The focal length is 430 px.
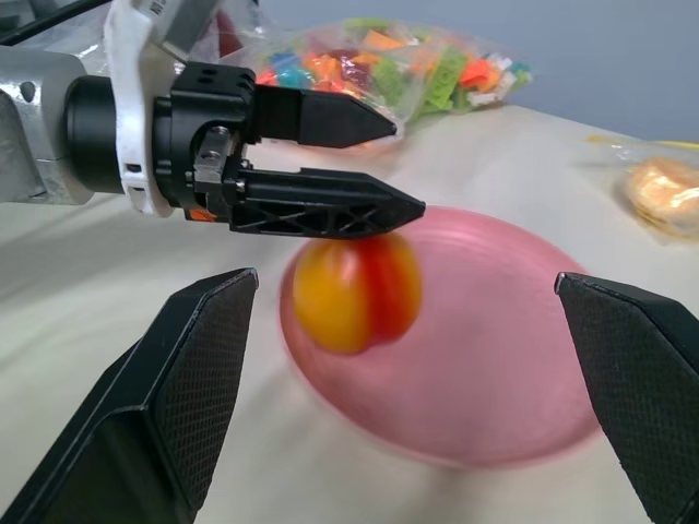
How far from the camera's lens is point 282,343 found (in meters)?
0.247

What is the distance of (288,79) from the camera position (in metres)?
0.468

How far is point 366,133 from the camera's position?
22.6 centimetres

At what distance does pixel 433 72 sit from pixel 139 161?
405 millimetres

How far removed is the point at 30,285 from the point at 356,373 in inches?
9.42

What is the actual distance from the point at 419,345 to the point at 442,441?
60 mm

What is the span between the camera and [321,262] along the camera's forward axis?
0.216 metres

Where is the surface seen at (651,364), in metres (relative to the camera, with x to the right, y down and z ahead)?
(0.050, 0.017, 0.069)

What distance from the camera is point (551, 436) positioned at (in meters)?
0.210

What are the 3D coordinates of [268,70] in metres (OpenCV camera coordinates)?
(-0.088, -0.220, 0.496)

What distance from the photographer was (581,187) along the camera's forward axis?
419mm

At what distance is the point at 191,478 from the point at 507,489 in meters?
0.178

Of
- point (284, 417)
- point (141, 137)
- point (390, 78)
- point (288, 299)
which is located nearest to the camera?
point (141, 137)

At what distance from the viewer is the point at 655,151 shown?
392 millimetres

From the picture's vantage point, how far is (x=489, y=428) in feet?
0.700

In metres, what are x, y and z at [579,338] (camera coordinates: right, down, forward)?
(0.051, 0.017, 0.093)

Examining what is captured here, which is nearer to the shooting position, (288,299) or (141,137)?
(141,137)

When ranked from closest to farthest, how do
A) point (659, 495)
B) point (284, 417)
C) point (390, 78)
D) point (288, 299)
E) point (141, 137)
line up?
point (659, 495) → point (141, 137) → point (284, 417) → point (288, 299) → point (390, 78)

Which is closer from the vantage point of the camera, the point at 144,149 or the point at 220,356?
the point at 220,356

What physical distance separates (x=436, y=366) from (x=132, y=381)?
205mm

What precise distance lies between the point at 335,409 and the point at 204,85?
160 mm

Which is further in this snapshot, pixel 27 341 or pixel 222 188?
pixel 27 341

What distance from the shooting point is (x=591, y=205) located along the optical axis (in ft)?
1.291
